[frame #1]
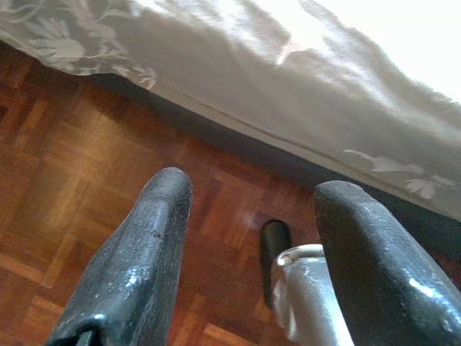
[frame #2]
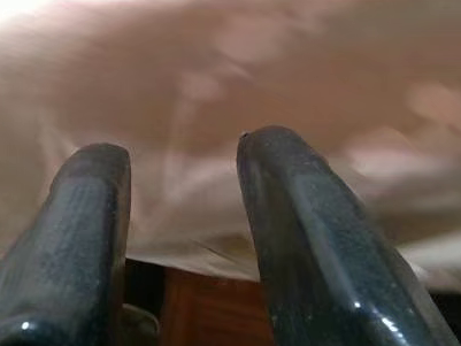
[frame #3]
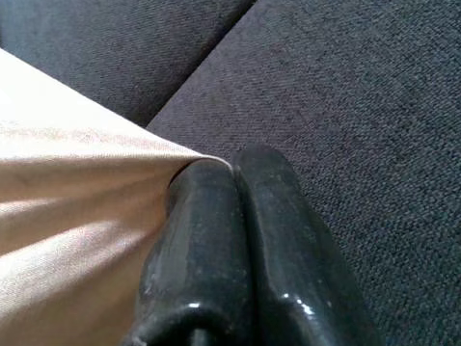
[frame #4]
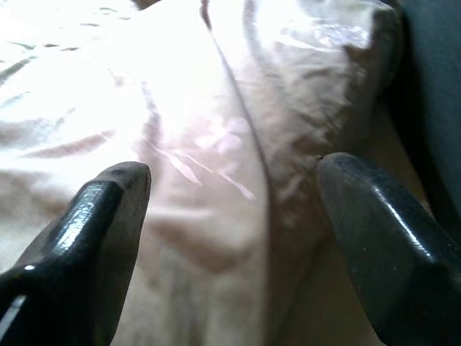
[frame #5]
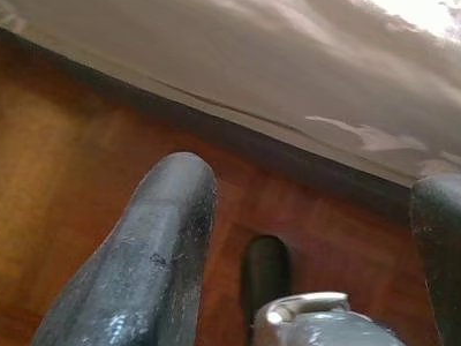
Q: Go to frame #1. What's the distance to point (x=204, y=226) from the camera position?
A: approximately 67.3 cm
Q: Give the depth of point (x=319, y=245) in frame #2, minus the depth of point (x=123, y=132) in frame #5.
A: -62.7 cm
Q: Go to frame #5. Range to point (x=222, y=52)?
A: approximately 31.4 cm
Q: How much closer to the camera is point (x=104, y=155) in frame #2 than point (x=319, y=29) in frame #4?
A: 23.1 cm
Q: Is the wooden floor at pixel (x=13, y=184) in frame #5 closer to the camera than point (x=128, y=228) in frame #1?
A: no
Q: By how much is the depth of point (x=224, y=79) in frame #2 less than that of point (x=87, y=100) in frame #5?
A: 56.8 cm
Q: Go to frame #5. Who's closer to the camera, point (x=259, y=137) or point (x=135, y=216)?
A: point (x=135, y=216)
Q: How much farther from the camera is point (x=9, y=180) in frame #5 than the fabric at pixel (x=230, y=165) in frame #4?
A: 50.9 cm
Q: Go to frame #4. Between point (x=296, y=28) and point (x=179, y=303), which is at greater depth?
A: point (x=296, y=28)
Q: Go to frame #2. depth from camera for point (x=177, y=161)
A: approximately 15.2 cm
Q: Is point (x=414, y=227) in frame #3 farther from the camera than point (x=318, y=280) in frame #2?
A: yes
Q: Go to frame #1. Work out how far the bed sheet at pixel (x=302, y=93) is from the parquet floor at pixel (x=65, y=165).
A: approximately 62.6 cm
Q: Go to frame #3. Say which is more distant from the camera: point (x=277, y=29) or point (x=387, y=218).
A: point (x=277, y=29)
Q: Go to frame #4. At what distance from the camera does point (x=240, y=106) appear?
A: approximately 23.5 cm
